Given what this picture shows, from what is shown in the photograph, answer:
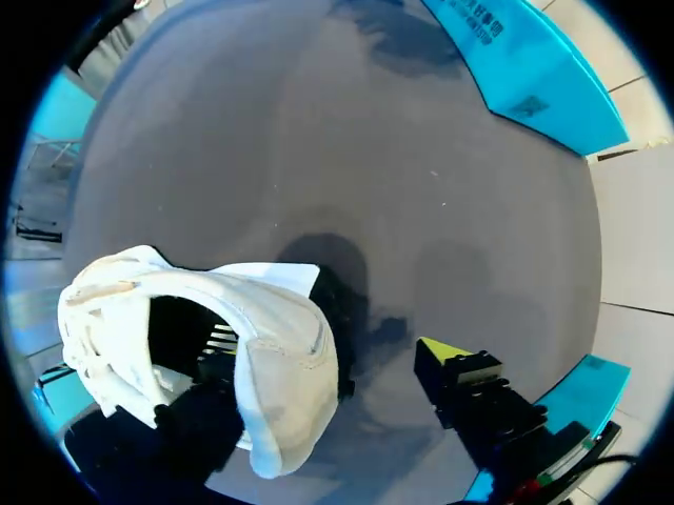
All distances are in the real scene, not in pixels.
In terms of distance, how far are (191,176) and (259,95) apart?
9.4 centimetres

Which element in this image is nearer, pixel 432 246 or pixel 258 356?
pixel 258 356

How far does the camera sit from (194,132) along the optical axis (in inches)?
5.51

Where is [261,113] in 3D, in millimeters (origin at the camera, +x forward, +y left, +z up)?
(148, 77, 125)

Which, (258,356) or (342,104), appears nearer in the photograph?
(258,356)

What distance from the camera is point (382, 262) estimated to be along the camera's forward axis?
16.3 cm

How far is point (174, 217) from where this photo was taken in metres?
0.14

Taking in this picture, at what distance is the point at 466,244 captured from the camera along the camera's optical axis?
17.2cm

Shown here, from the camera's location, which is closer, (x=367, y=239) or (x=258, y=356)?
(x=258, y=356)

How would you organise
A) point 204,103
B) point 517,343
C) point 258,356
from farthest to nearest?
point 517,343, point 204,103, point 258,356

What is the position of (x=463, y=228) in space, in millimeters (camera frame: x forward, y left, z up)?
(171, -96, 26)

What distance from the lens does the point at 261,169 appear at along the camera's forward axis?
15.0 cm

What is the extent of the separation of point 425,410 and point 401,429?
3.1 cm

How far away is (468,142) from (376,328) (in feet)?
0.63

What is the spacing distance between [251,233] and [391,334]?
131 mm

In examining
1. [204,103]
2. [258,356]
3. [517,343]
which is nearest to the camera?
[258,356]

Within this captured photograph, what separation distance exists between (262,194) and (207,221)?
0.05 metres

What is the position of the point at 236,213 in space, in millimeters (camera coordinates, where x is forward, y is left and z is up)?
(148, 87, 35)

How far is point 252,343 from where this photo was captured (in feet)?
0.21

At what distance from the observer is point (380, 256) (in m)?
0.16

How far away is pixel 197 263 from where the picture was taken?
0.14 m

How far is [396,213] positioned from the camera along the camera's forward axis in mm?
163

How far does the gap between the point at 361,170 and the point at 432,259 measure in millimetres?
88
